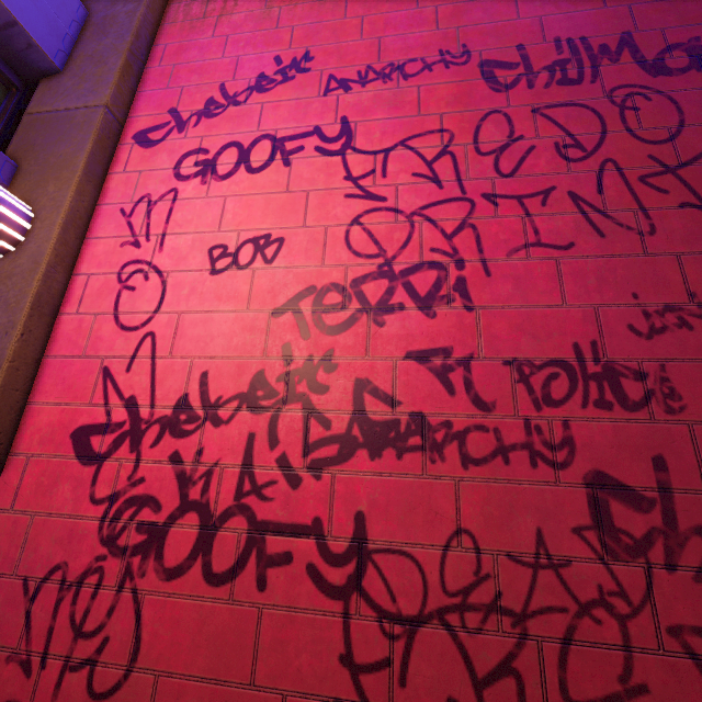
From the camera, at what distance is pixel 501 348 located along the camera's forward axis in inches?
122

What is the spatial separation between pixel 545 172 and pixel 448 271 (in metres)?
1.52

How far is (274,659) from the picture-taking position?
257 cm

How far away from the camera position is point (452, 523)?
2.70 meters

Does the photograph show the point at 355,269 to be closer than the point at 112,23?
Yes

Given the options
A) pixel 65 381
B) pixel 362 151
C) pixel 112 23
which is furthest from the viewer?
pixel 112 23

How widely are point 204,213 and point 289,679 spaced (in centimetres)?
445

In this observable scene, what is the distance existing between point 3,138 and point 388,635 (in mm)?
7177

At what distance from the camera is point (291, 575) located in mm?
2738

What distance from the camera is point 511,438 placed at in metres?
2.84

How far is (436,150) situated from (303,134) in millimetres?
1631

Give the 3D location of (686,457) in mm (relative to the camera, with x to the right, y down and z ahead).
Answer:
(2504, 799, 2623)

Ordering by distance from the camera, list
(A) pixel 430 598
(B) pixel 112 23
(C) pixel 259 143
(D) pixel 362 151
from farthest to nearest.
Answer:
(B) pixel 112 23 → (C) pixel 259 143 → (D) pixel 362 151 → (A) pixel 430 598

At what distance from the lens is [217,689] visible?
101 inches

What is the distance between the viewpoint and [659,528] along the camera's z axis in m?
2.51

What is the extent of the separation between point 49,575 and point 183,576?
123cm

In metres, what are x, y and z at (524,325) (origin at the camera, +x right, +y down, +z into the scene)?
(1.55, -0.23, 3.13)

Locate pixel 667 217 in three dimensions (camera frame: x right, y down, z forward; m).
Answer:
(2.95, -1.24, 3.27)

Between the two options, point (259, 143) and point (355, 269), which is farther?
point (259, 143)

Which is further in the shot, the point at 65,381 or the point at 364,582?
the point at 65,381

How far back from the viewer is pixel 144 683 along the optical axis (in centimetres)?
264

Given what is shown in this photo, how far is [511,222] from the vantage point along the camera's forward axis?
3486 mm

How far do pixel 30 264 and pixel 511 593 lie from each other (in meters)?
5.48
